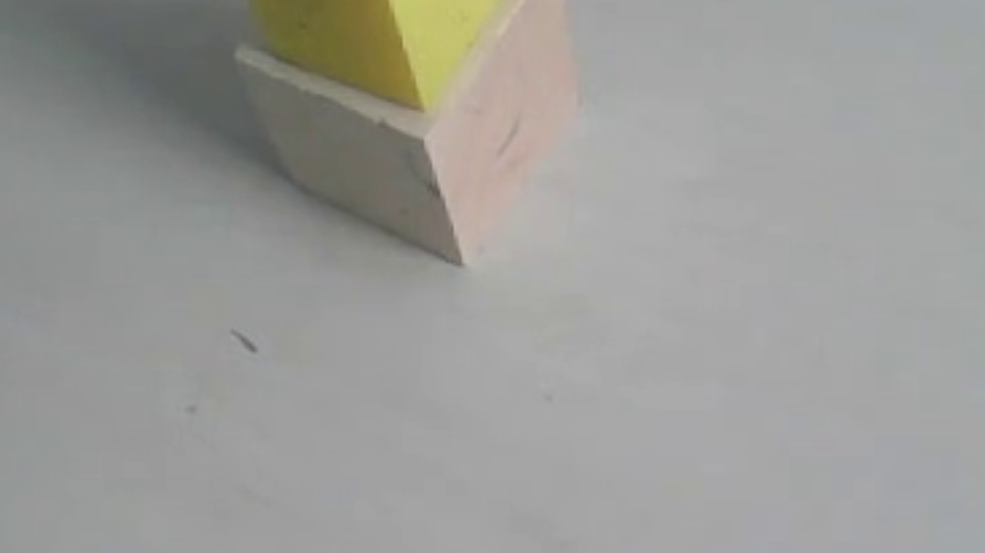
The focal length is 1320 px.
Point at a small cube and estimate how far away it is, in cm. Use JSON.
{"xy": [433, 175], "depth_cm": 42.8}
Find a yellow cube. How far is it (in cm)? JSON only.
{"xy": [387, 25], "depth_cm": 38.0}
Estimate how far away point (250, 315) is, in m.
0.492
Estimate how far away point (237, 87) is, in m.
0.539
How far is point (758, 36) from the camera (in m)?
0.490
